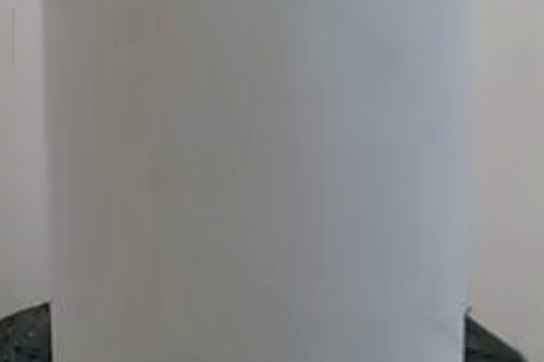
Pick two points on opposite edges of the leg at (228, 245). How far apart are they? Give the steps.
True size ≈ 2.9 cm
Opposite edges: (53, 245), (464, 245)
Size in the image = 464 − 53 = 411 px
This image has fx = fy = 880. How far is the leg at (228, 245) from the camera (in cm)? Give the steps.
Distance from the camera = focal length × true size ÷ size in the image = 880 × 2.9 ÷ 411 = 6.2 cm
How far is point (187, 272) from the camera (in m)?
0.057
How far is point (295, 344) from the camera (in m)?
0.057
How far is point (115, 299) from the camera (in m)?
0.060
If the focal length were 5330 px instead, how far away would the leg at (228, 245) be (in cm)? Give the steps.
Distance from the camera = focal length × true size ÷ size in the image = 5330 × 2.9 ÷ 411 = 37.6 cm
